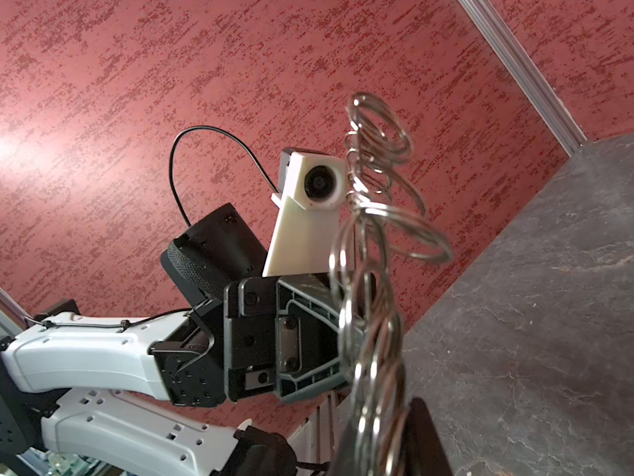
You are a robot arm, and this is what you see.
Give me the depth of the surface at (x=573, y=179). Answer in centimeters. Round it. around 57 cm
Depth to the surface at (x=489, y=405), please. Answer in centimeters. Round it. around 37 cm
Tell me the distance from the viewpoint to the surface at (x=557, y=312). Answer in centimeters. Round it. around 38 cm
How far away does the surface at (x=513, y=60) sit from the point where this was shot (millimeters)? around 668 mm
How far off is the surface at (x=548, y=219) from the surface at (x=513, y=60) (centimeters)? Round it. around 35 cm
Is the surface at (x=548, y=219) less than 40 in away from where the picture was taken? yes
